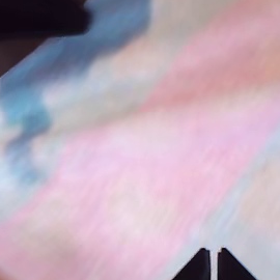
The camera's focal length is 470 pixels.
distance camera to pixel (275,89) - 22.3 cm.
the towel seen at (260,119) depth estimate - 22.0 cm.
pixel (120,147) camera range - 24.3 cm.
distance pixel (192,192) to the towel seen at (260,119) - 4.8 cm.
